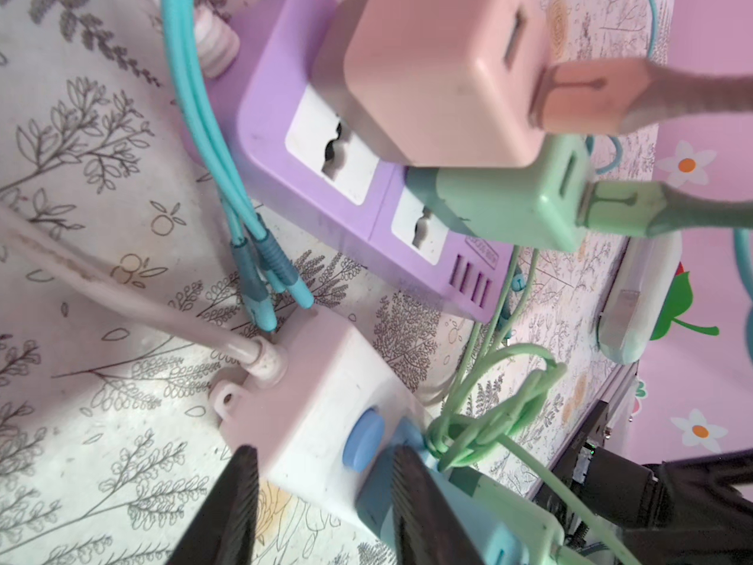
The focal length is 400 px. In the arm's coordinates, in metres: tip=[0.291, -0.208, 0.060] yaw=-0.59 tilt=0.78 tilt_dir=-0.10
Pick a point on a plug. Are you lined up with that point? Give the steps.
Plug: at (433, 58)
Going straight down, the gripper lands at: (225, 391)
Offset right in the picture ~ 0.010 m
Offset up in the picture ~ 0.085 m
Picture right, in the arm's axes = (cos(yaw), sin(yaw)) = (cos(-0.59), sin(-0.59)) = (0.831, -0.556)
Picture up, in the arm's axes = (-sin(yaw), cos(yaw)) = (0.556, 0.831)
Move = offset right * picture right + offset up * picture up = 0.010 * (0.831, -0.556) + 0.085 * (0.556, 0.831) = (0.056, 0.065) m
Target = tip + move = (0.291, -0.208) + (0.056, 0.065) = (0.347, -0.143) m
Length of the move = sqrt(0.056**2 + 0.065**2) = 0.086 m
Lined up (within 0.02 m)? 0.086 >= 0.02, so no
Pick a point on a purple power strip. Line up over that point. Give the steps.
Purple power strip: at (259, 90)
Going straight down, the gripper lands at: (225, 391)
Offset right in the picture ~ -0.004 m
Offset up in the picture ~ 0.084 m
Picture right, in the arm's axes = (cos(yaw), sin(yaw)) = (cos(-0.59), sin(-0.59)) = (0.831, -0.556)
Picture up, in the arm's axes = (-sin(yaw), cos(yaw)) = (0.556, 0.831)
Move = offset right * picture right + offset up * picture up = -0.004 * (0.831, -0.556) + 0.084 * (0.556, 0.831) = (0.043, 0.072) m
Target = tip + move = (0.291, -0.208) + (0.043, 0.072) = (0.334, -0.136) m
Length of the move = sqrt(0.043**2 + 0.072**2) = 0.084 m
Already lined up (within 0.02 m)? 0.084 >= 0.02, so no
